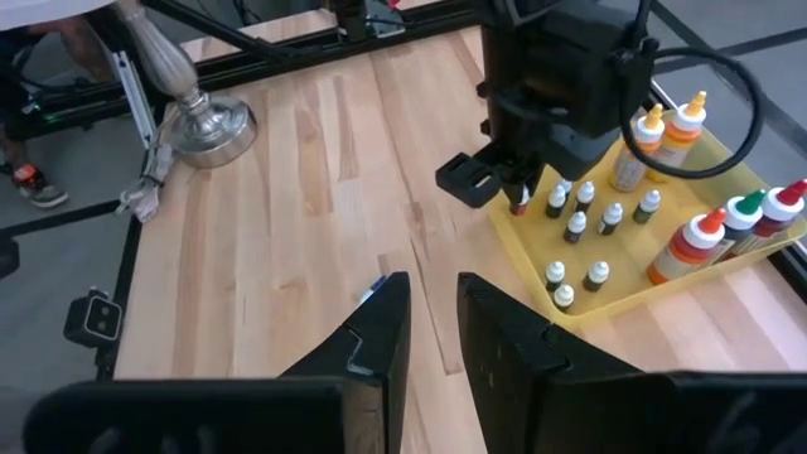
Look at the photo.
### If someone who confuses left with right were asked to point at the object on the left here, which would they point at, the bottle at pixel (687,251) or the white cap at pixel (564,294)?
The bottle.

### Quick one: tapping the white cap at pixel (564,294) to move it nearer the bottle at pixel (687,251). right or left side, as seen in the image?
Left.

